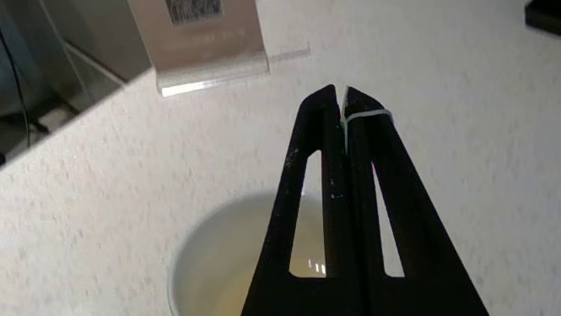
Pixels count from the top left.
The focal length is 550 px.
Is the cup @ 212,280 nearer to the camera than the point at 163,85, or the other way round? Reply in plain English.
The cup @ 212,280 is nearer.
Find which of the point at 454,31 and the point at 133,302 lies farther from the camera. Reply in plain English.
The point at 454,31 is farther.
Depth to the point at 30,278, please. Reply in plain English.
Somewhere near 355mm.
Which lies at the greater depth: the point at 59,55 or the point at 455,185? Reply in plain English.
I think the point at 59,55.
Please tell me the depth of the point at 443,167 as seen from the camera. Reply in plain English.
375mm.
Not the pixel distance, the real one: how far is the point at 133,302 from the point at 455,185? Reply in plain English.
They're about 218mm apart.
